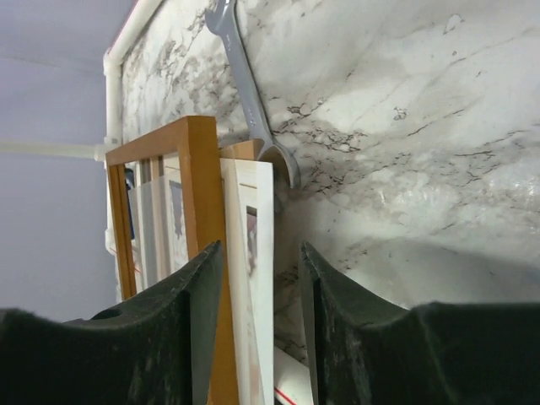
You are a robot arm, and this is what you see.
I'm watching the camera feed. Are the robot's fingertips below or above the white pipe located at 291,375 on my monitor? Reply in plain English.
The robot's fingertips appear above the white pipe located at 291,375 in the image.
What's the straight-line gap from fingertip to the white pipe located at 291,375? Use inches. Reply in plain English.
The white pipe located at 291,375 lies roughly 3.8 inches from the fingertips.
